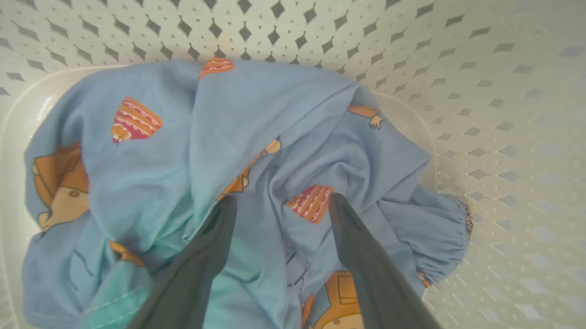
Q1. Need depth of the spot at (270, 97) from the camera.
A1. about 4.5 in

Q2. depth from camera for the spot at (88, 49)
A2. about 4.6 in

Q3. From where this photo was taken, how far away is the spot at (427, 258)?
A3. about 5.8 in

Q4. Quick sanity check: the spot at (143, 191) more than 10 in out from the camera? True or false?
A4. false

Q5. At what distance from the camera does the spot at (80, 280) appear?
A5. about 3.9 in

